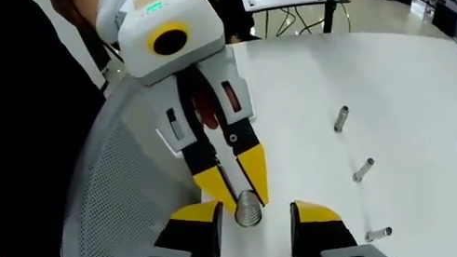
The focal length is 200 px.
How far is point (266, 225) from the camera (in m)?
0.251
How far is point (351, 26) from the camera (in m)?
2.171
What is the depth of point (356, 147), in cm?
31.1
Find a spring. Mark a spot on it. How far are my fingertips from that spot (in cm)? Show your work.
Where the fingertips would meet: pixel (258, 208), depth ≈ 12.5 cm
Spring: pixel (247, 208), depth ≈ 13.7 cm
Forward = object depth - fingertip depth = 13.7 - 12.5 = 1.2 cm
Right of the fingertips ≈ -0.8 cm
Down from the fingertips ≈ 0.5 cm
Straight-line distance = √(forward² + right² + down²) = √(1.2² + (-0.8)² + 0.5²) = 1.5 cm
